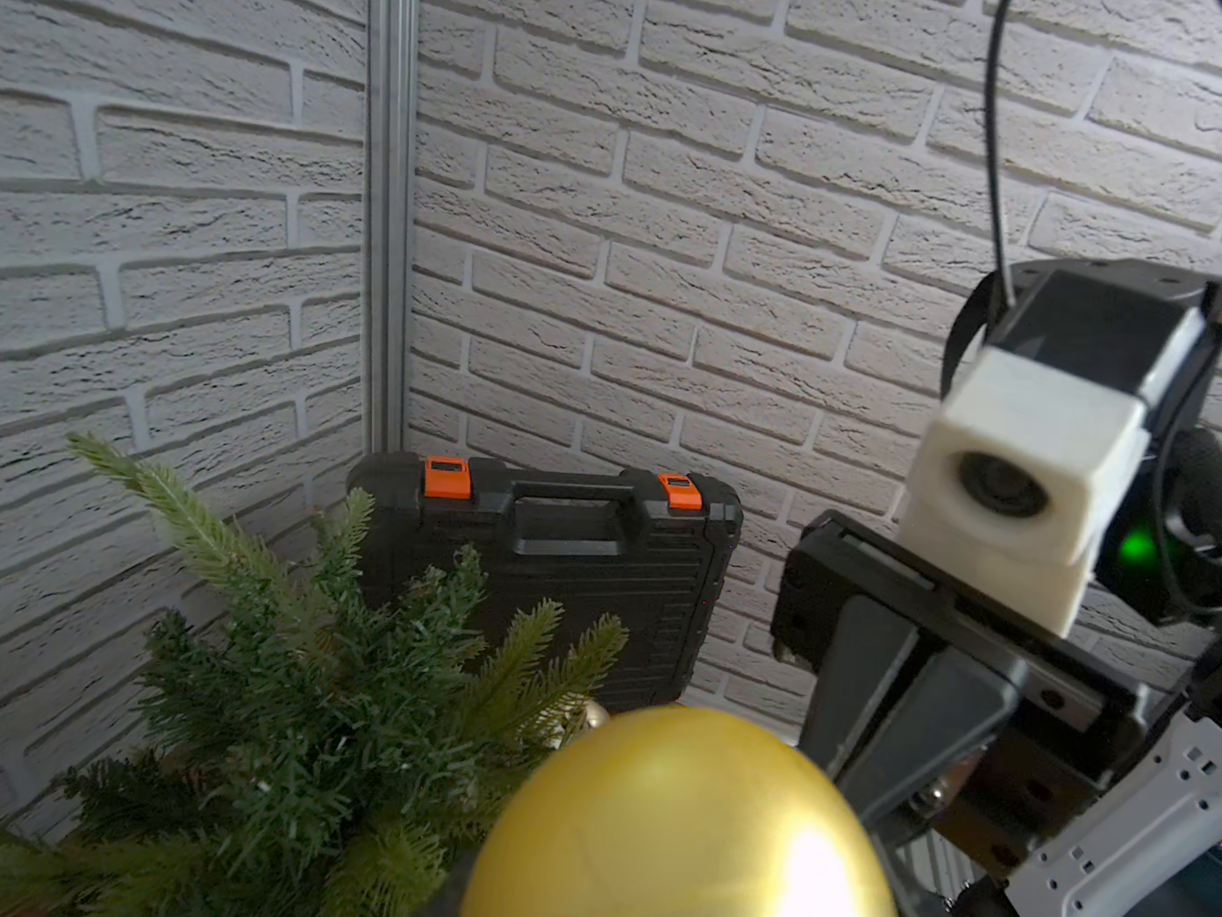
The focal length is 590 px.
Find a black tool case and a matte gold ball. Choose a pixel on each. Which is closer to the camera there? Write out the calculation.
Black tool case: pixel (593, 543), depth ≈ 59.9 cm
Matte gold ball: pixel (681, 901), depth ≈ 7.3 cm
Compare the depths: 7.3 < 59.9
Answer: matte gold ball
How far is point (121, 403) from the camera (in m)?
0.454
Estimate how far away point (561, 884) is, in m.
0.076
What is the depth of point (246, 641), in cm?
21.7
